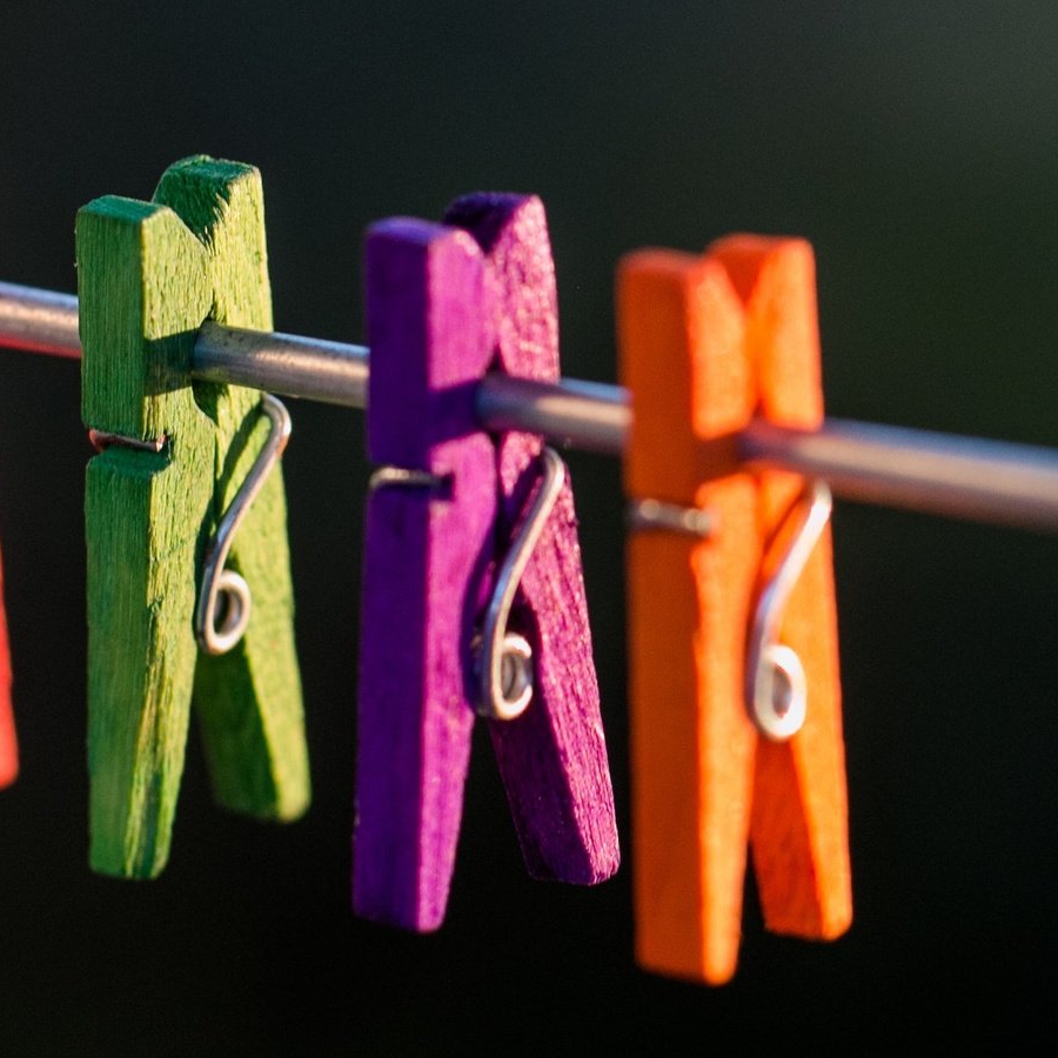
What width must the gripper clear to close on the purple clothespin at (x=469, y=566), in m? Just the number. 0.009
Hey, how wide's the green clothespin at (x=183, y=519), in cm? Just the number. 0.8
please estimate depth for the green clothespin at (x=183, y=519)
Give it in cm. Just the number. 16.0
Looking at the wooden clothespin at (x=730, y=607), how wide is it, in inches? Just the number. 0.3
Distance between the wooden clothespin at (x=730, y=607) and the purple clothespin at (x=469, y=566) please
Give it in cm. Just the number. 1.1
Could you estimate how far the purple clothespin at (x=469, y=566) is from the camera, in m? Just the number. 0.154
